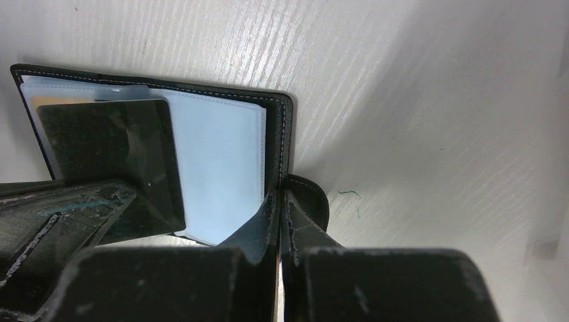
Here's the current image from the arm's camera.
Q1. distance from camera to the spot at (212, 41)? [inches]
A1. 5.1 in

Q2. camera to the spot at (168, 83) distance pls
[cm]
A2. 14.2 cm

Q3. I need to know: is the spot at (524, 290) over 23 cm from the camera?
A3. No

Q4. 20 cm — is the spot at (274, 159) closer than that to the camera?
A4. Yes

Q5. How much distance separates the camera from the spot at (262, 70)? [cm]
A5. 12.9 cm

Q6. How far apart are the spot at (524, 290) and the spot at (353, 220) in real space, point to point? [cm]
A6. 9.0 cm

